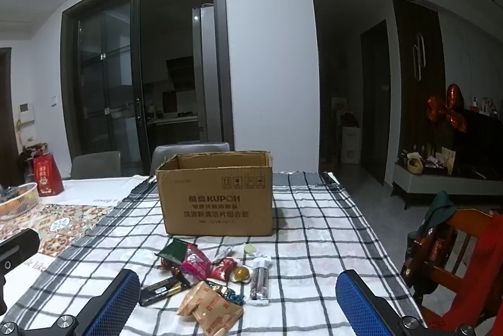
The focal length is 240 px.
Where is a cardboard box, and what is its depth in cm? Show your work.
Location: (210, 193)
Endpoints: (159, 195), (271, 193)
Span in pixels = sqrt((271 - 159)**2 + (195 - 193)**2) = 112 px
Actual span ~ 22.7 cm
Depth = focal length * actual span / span in pixels = 240 * 22.7 / 112 = 48.6 cm
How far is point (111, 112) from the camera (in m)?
1.743
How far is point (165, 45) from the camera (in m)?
3.192
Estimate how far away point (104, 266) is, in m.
0.414
